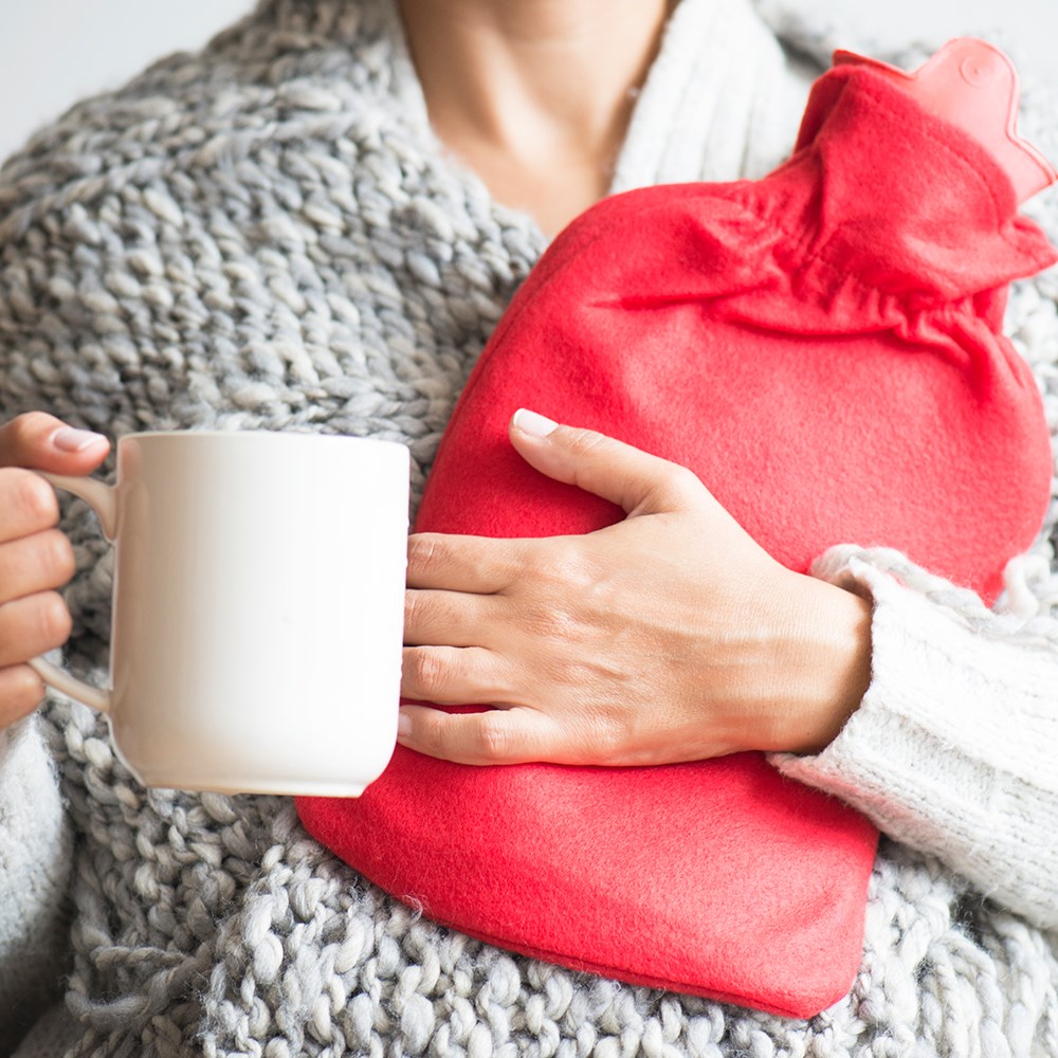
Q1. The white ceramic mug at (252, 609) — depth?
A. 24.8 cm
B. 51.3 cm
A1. B

